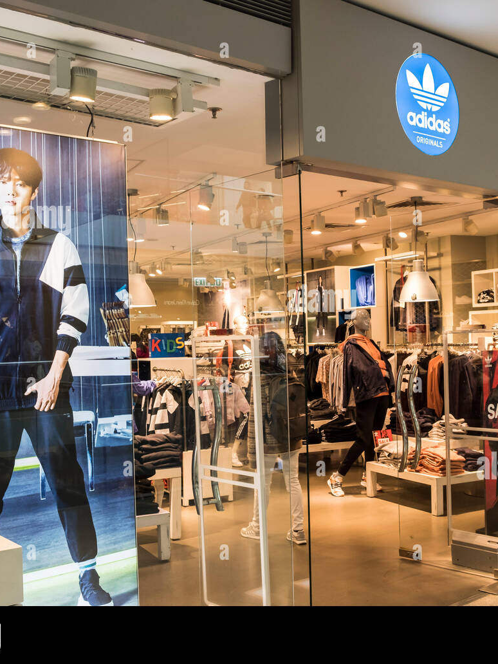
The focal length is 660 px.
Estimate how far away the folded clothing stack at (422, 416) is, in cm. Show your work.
Edge pixels: (390, 420), (439, 418)
True span ≈ 36.4 cm
Span in the image = sqrt((439 - 390)^2 + (420 - 418)^2) = 49 px
Distance = focal length * true span / span in the image = 660 * 36.4 / 49 = 490.3 cm
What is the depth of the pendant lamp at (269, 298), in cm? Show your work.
Edge pixels: (267, 279), (267, 312)
True span ≈ 17.2 cm
Span in the image = 312 - 279 = 33 px
Distance = focal length * true span / span in the image = 660 * 17.2 / 33 = 344.0 cm
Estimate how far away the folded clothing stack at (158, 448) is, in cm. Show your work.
Edge pixels: (134, 450), (182, 450)
True span ≈ 22.7 cm
Span in the image = 182 - 134 = 48 px
Distance = focal length * true span / span in the image = 660 * 22.7 / 48 = 312.1 cm
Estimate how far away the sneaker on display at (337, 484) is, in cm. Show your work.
Edge pixels: (333, 473), (337, 497)
True span ≈ 25.5 cm
Span in the image = sqrt((337 - 333)^2 + (497 - 473)^2) = 24 px
Distance = focal length * true span / span in the image = 660 * 25.5 / 24 = 701.2 cm
